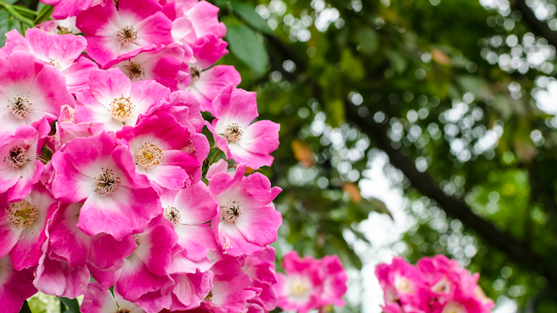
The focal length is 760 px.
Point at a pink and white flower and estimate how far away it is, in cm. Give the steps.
Position in the image: (104, 187)
Endpoints: (64, 145), (144, 227)
Size in the image = sqrt((144 - 64)^2 + (227 - 145)^2) = 115 px
Real size: about 5.3 cm
Distance = focal length * real size / size in the image = 760 * 5.3 / 115 = 35.0 cm
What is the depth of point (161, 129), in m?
0.36
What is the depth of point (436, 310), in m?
0.54
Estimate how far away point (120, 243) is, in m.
0.35
